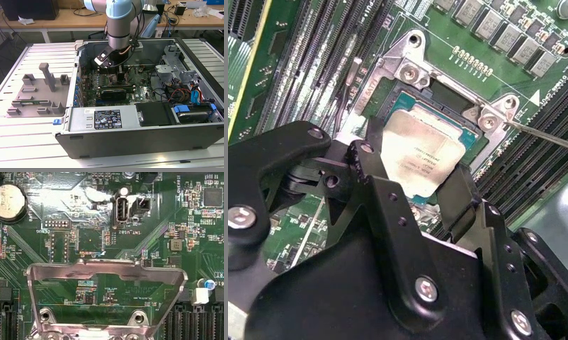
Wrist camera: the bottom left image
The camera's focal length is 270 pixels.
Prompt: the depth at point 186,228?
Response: 17.3 cm

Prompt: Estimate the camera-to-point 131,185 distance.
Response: 17.2 cm

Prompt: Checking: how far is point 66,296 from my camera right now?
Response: 15.7 cm

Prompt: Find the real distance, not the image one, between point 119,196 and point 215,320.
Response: 9.2 cm

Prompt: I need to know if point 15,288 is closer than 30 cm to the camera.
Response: yes

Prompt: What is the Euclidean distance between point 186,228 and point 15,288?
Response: 11.0 cm

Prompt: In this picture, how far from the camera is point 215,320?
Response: 16.5 cm

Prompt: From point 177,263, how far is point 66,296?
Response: 7.0 cm

